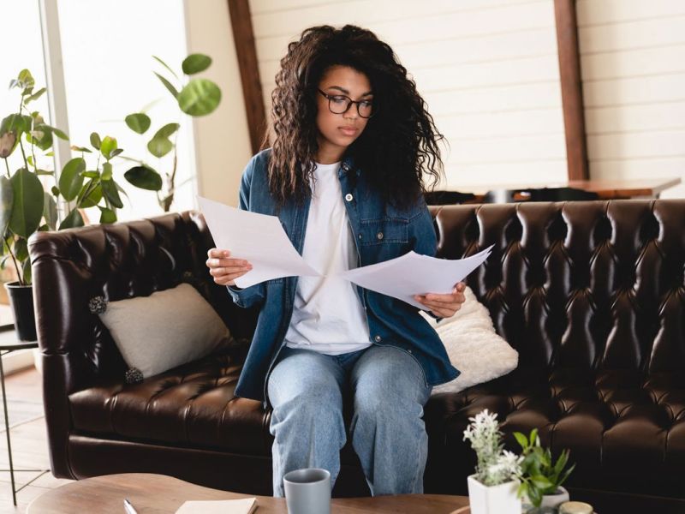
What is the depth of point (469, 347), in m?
2.383
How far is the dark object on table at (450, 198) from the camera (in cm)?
382.2
